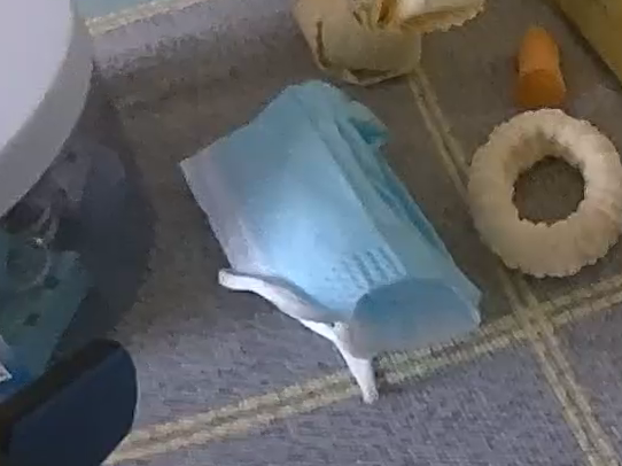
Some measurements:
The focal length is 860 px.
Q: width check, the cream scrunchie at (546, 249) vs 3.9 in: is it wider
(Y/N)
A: N
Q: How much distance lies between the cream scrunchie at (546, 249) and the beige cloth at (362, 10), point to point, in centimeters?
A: About 8.4 cm
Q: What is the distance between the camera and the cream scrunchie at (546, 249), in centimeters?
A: About 20.3 cm
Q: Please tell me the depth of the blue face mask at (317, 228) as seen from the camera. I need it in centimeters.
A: About 17.5 cm
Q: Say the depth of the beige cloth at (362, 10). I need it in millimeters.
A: About 235 mm
